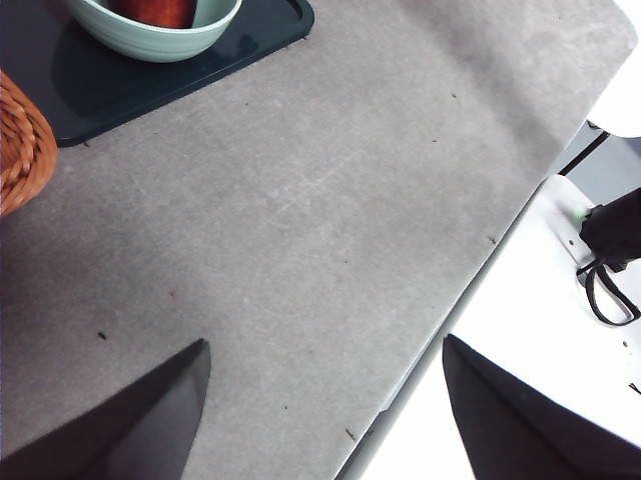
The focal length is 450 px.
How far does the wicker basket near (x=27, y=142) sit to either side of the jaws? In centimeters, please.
left by 14.0 centimeters
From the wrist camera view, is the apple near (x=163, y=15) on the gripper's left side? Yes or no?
yes
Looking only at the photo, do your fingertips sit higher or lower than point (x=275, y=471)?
higher
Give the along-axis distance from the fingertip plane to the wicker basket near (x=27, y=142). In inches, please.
approximately 4.3 inches
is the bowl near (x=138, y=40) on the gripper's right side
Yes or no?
no
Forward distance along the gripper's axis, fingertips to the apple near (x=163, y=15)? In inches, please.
approximately 9.0 inches
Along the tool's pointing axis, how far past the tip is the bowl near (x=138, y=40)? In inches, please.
approximately 7.8 inches
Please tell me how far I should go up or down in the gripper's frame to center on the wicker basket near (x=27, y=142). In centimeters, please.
up by 4.0 centimeters
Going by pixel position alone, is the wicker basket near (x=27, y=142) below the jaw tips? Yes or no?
no
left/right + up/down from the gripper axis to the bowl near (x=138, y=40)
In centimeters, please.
left by 11.6 centimeters, then up by 8.8 centimeters
